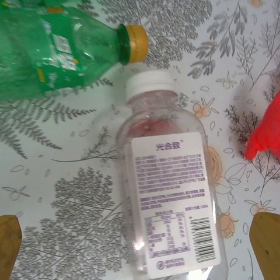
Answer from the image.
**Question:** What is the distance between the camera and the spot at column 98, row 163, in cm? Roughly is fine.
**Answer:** 19 centimetres

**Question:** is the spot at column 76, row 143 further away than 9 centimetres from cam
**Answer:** yes

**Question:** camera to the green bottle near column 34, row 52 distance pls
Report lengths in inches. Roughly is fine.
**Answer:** 6 inches

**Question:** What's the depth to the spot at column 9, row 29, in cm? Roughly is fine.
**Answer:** 14 centimetres

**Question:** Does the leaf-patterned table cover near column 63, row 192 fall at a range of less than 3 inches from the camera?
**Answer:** no

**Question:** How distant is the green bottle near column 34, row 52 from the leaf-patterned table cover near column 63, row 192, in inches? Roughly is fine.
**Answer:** 4 inches

